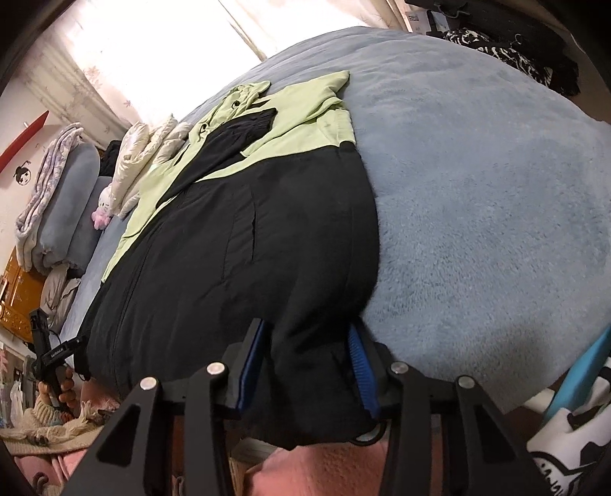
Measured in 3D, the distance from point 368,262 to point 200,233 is 172 millimetres.
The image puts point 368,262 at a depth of 122 millimetres.
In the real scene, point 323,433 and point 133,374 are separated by 184 millimetres, point to point.
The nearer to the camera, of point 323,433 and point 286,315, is point 323,433.
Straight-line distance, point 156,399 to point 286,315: 78 millimetres.
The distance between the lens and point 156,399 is 55 millimetres.
